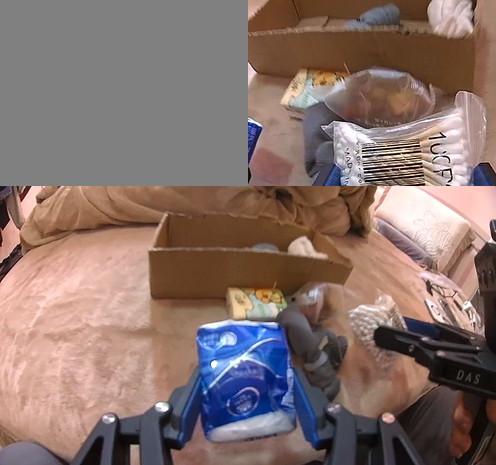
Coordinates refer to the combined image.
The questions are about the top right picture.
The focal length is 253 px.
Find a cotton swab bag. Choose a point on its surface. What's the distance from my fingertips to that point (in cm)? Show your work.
Where the fingertips would meet: pixel (409, 170), depth ≈ 12.9 cm
Cotton swab bag: pixel (407, 180), depth ≈ 10.8 cm
Ahead = object depth - fingertip depth = 10.8 - 12.9 = -2.1 cm
Right of the fingertips ≈ -0.1 cm
Down from the fingertips ≈ -0.1 cm
Distance = sqrt(ahead^2 + right^2 + down^2) = sqrt((-2.1)^2 + (-0.1)^2 + (-0.1)^2) = 2.1 cm
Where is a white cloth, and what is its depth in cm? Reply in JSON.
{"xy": [452, 12], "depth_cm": 22.8}
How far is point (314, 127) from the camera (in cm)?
17.2
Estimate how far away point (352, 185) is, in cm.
11.1
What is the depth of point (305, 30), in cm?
19.4
